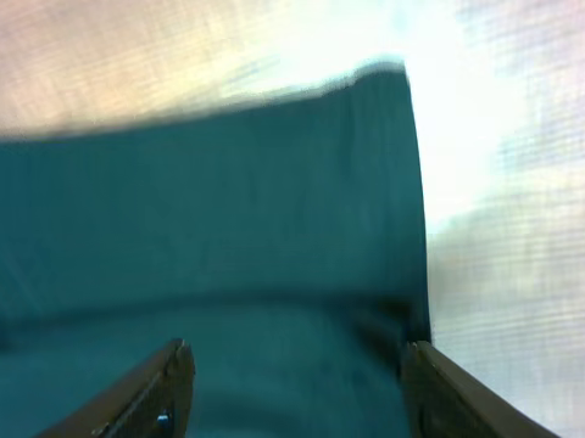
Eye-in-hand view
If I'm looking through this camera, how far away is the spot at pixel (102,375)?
About 32.3 centimeters
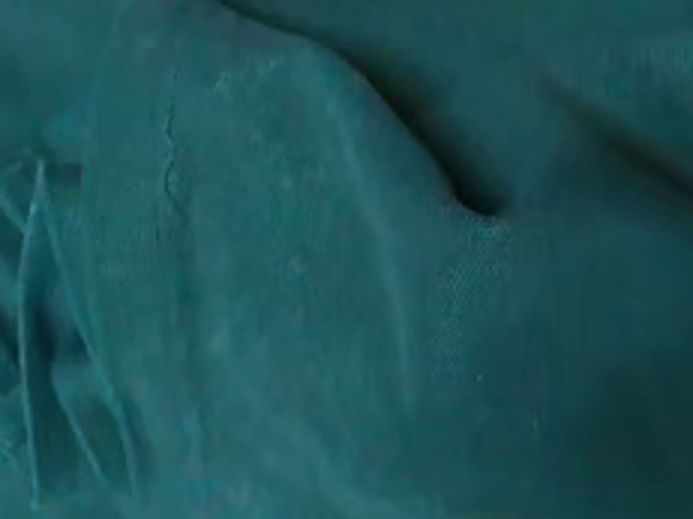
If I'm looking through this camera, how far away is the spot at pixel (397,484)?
About 20.8 centimeters
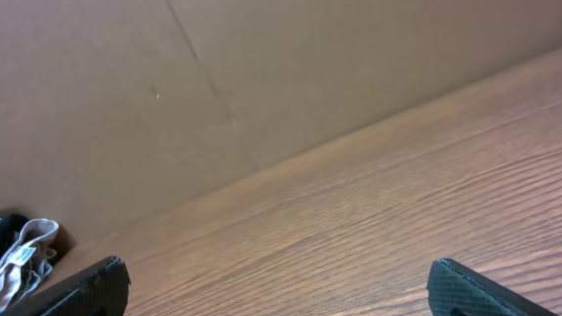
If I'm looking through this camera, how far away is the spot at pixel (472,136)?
About 44.4 centimeters
